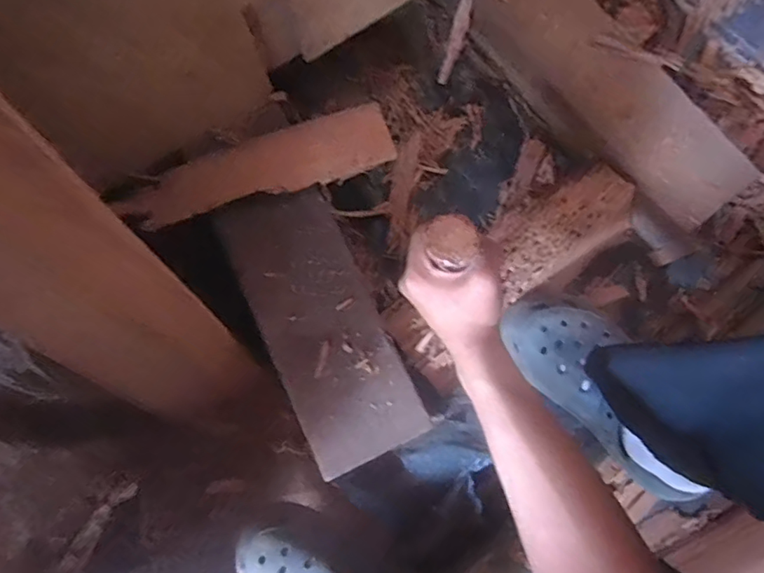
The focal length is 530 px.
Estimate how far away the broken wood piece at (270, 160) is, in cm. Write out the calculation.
Endpoints: (113, 211), (389, 131)
True size ≈ 29.5 cm
Size in the image = √((389 - 113)² + (211 - 131)²) = 287 px
Depth = focal length × true size / size in the image = 530 × 29.5 / 287 = 54.5 cm
